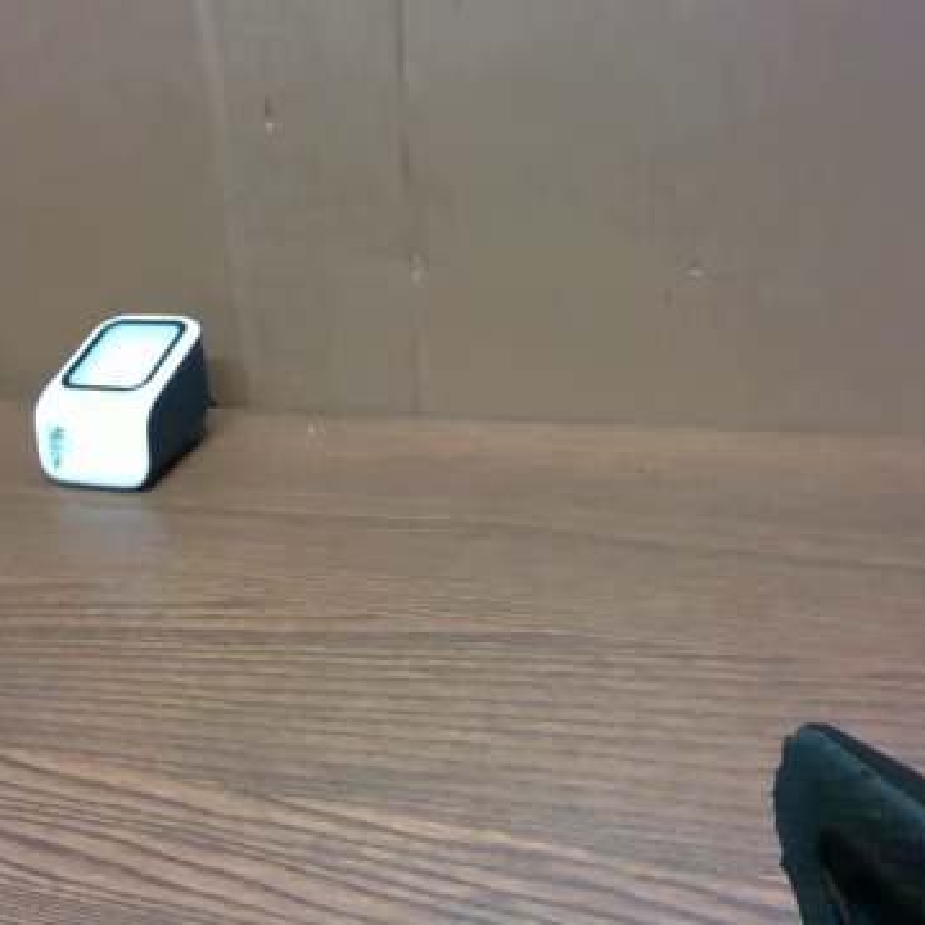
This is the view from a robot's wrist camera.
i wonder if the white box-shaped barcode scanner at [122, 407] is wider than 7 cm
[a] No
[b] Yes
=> b
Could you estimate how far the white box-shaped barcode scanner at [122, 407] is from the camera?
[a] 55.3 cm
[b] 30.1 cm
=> a
